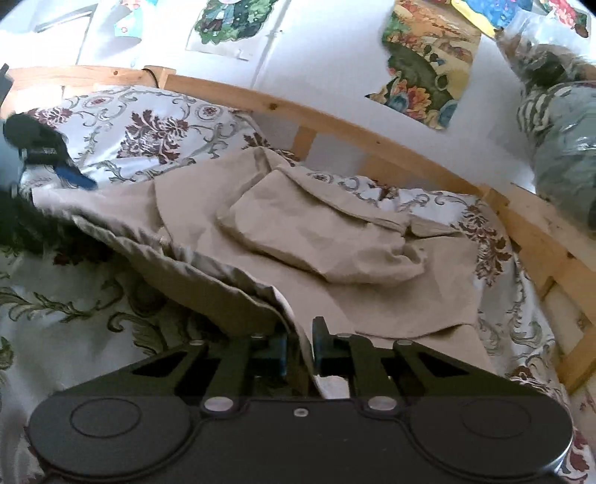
> At what distance from the camera does the large beige sweatshirt seen at (317,238) appear? Round it.
Looks like 36 centimetres.
> At what distance from the camera does the floral bedspread seen at (130,127) appear? Round it.
Looks like 46 centimetres.
> At what distance from the camera does the wooden bed rail seen at (373,138) appear? Round it.
Looks like 65 centimetres.
> At what distance from the camera does point (482,85) appear? Round it.
Looks like 55 centimetres.
> At what distance from the camera does point (291,51) appear? Round it.
Looks like 64 centimetres.
> At what distance from the camera does point (355,178) appear? Round it.
Looks like 66 centimetres.
> How far does point (522,283) lie from the point of view of this shot? Round it.
Estimated at 40 centimetres.
